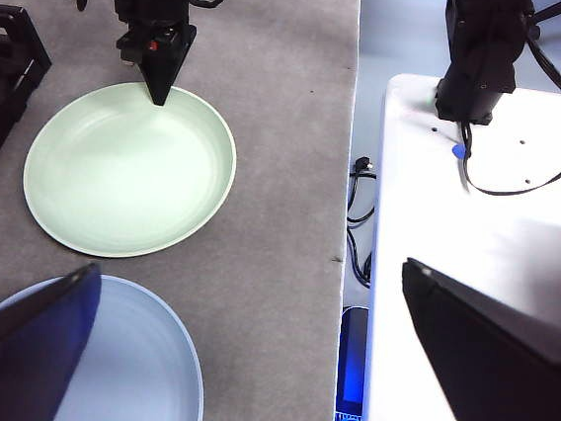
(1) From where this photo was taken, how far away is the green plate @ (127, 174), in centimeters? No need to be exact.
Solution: 45 cm
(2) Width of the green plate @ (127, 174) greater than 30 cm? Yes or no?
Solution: No
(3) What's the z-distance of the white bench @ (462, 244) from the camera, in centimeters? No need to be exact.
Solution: 42 cm
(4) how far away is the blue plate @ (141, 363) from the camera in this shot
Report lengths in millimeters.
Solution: 356 mm
